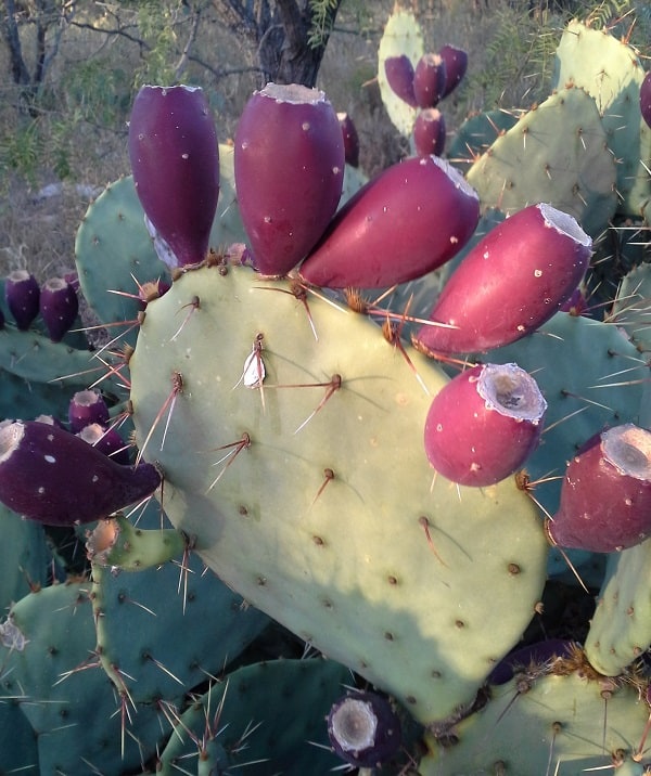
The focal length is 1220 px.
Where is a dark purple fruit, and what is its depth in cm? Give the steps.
Location: (286, 172)
Opposite edges: (280, 274), (293, 83)
Size in the image = √((293 - 280)² + (274 - 83)²) = 191 px
Real size ≈ 7.3 cm
Depth = focal length × real size / size in the image = 1220 × 7.3 / 191 = 46.6 cm
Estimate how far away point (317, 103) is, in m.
0.458
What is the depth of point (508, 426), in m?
0.433
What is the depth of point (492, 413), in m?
0.433
